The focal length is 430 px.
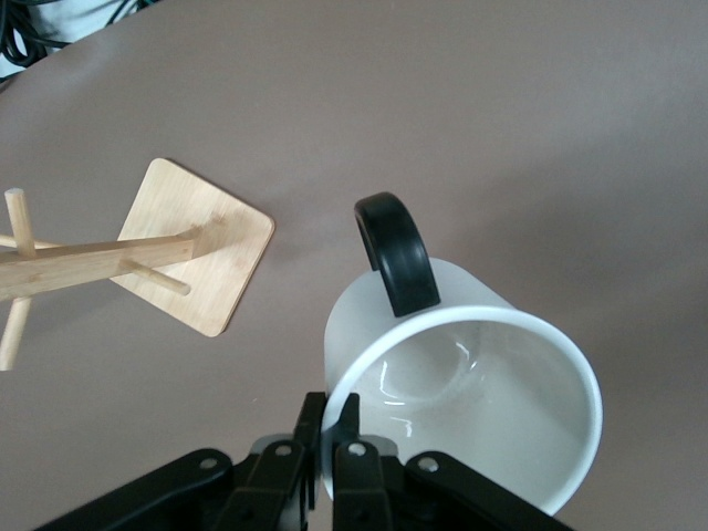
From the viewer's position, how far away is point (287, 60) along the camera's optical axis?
0.465 m

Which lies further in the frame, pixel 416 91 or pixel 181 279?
pixel 181 279

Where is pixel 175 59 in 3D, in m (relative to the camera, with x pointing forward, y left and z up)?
(0.479, 0.205, 0.238)

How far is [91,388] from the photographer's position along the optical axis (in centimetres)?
54.7

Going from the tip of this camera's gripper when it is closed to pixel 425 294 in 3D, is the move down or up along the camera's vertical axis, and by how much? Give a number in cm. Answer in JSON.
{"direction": "up", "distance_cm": 5.4}

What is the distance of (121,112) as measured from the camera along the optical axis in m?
0.495

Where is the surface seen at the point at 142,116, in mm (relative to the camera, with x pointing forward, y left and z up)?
(492, 249, 177)

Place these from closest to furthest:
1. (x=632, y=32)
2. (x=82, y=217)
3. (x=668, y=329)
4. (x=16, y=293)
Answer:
(x=16, y=293) < (x=632, y=32) < (x=668, y=329) < (x=82, y=217)

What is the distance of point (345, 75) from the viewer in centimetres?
46.1

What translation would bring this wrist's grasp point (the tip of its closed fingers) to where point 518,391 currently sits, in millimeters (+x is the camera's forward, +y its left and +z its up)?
(29, -83, 7)

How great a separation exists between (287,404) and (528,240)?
13.26 inches

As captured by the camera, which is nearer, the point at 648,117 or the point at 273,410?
the point at 648,117

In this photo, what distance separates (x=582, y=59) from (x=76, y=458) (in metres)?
0.770

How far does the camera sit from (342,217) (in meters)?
0.481

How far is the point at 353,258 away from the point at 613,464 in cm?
37.6

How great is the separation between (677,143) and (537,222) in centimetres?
15.6

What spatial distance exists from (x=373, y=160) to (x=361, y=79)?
8.8 cm

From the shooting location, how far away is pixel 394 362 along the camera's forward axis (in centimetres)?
22.5

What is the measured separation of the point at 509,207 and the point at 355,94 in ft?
0.674

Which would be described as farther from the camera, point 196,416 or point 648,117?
point 196,416

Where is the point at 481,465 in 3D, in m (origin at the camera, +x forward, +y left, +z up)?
(0.187, -0.054, -0.086)

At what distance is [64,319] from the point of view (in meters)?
0.539

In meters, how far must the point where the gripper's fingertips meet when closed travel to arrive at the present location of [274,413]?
0.385

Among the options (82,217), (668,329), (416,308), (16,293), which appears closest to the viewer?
(416,308)

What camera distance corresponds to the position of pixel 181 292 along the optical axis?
0.336 meters

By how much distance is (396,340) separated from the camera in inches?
5.43

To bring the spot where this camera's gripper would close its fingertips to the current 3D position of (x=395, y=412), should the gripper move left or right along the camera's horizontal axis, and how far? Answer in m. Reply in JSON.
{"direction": "right", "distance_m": 0.030}
